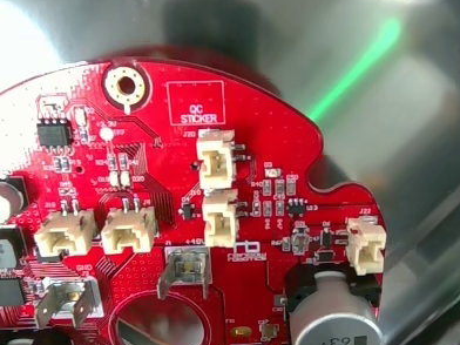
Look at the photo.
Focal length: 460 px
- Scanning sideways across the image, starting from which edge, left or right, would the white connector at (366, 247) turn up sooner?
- right
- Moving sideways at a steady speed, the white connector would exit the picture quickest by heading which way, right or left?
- right
